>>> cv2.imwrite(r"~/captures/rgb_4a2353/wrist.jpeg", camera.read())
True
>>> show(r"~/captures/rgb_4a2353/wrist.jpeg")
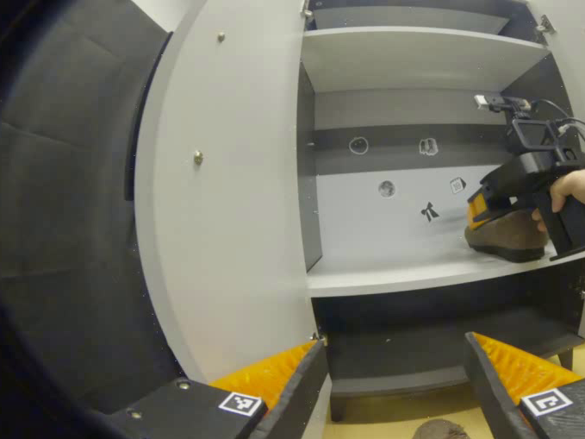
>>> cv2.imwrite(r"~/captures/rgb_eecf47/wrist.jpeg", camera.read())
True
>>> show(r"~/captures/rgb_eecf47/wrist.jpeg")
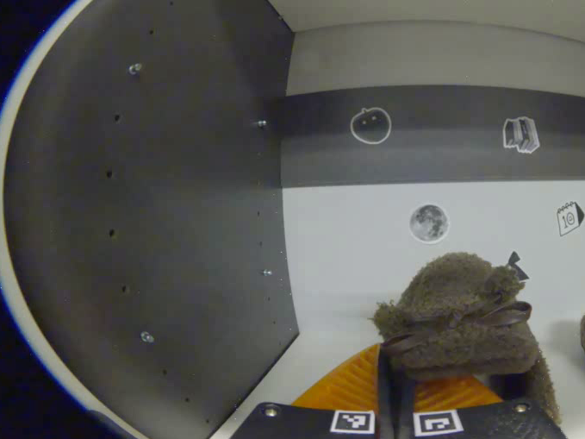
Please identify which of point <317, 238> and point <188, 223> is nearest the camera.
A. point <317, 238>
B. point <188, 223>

B

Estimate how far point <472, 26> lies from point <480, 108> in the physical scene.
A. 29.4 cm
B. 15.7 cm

B

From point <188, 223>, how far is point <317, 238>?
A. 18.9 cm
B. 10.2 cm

A

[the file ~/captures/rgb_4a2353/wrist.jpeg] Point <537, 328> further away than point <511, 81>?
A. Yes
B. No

B

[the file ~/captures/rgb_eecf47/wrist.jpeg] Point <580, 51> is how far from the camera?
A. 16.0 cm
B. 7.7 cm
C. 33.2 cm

A

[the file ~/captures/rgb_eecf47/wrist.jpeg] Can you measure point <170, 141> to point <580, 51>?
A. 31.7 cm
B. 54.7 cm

B

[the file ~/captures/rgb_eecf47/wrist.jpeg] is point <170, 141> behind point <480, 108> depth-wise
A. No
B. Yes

A

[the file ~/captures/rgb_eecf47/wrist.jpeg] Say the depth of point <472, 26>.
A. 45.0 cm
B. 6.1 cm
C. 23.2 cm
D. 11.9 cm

C

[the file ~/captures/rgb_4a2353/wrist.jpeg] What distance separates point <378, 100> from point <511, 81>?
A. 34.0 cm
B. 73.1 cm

A

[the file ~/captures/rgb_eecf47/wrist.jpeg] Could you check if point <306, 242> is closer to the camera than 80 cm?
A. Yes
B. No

A

